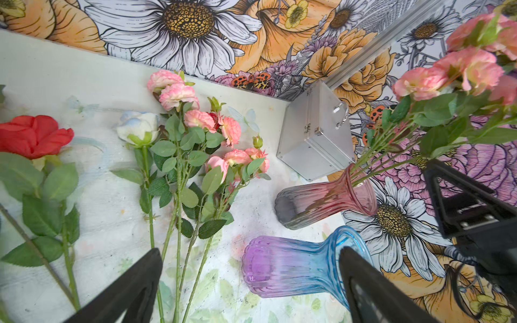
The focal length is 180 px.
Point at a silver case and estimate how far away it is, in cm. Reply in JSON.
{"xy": [315, 147], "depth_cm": 50.5}
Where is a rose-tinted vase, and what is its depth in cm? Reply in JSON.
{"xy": [304, 203], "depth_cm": 43.3}
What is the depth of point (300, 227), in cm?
46.6
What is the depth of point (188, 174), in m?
0.358
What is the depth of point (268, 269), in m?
0.322
